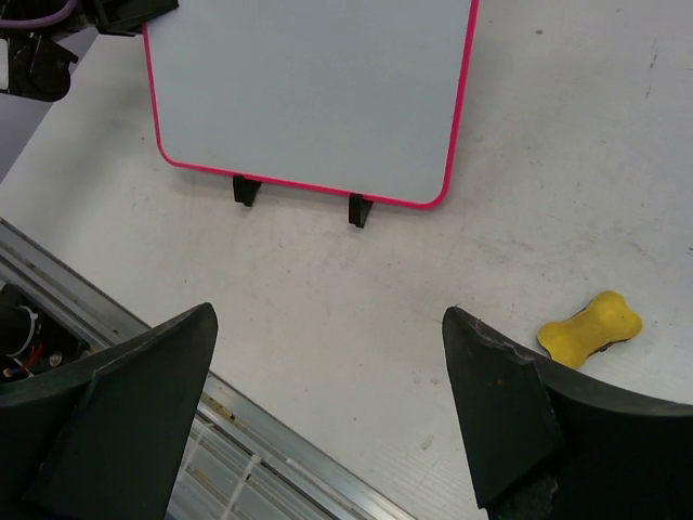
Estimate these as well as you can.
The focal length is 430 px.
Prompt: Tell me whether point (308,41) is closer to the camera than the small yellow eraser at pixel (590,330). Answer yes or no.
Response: no

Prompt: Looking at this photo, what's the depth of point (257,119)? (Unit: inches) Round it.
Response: 17 in

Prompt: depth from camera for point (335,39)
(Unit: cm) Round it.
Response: 38 cm

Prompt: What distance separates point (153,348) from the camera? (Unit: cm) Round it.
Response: 10 cm

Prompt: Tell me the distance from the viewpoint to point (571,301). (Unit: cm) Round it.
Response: 36 cm

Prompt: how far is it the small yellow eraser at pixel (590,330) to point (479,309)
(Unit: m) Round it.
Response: 0.09 m

